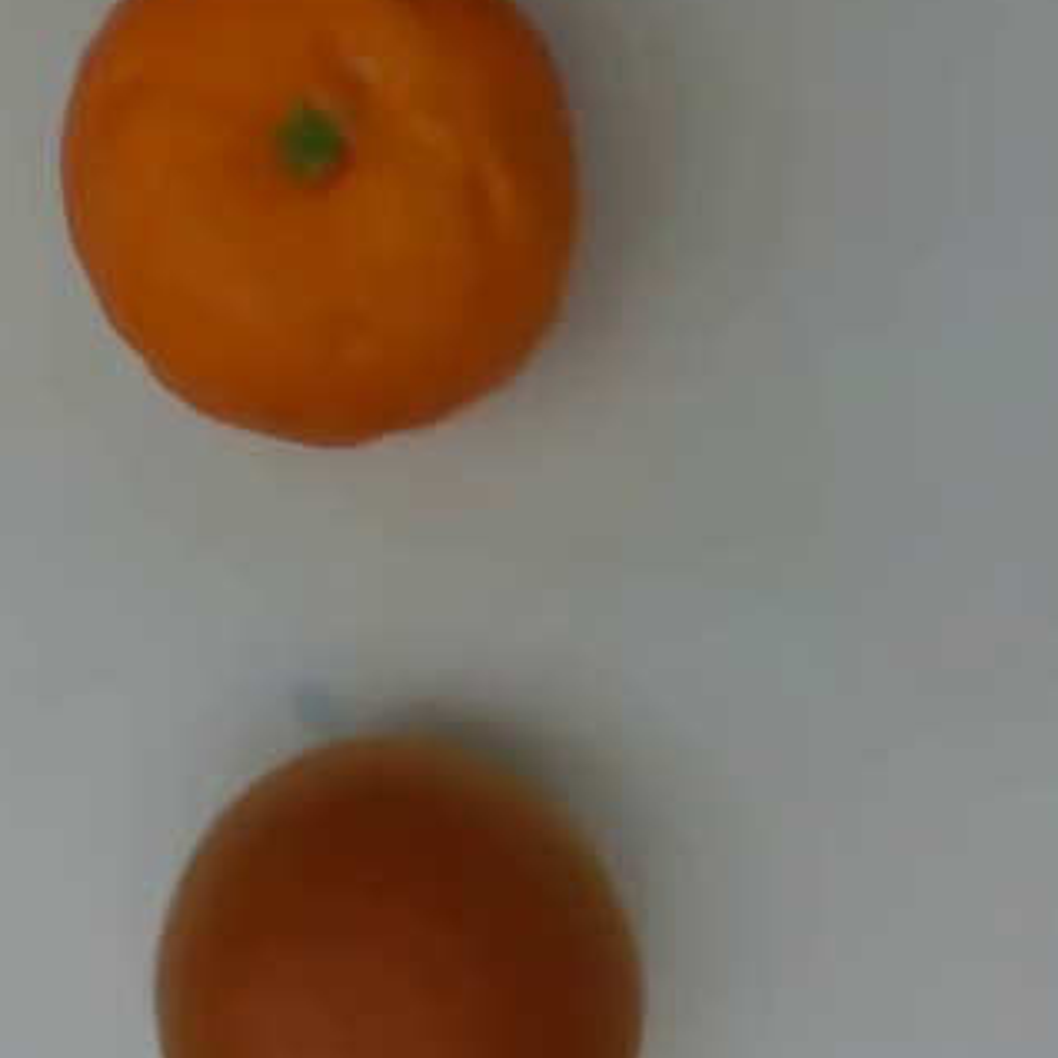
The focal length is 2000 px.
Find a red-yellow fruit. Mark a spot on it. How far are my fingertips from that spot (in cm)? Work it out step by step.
Where the fingertips would meet: pixel (482, 877), depth ≈ 12.0 cm
Red-yellow fruit: pixel (397, 949), depth ≈ 25.8 cm
Forward = object depth − fingertip depth = 25.8 − 12.0 = 13.8 cm
Right of the fingertips ≈ -0.6 cm
Down from the fingertips ≈ 4.5 cm
Straight-line distance = √(forward² + right² + down²) = √(13.8² + (-0.6)² + 4.5²) = 14.5 cm
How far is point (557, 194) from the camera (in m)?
0.275
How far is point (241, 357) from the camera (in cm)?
26.8
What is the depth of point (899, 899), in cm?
30.6
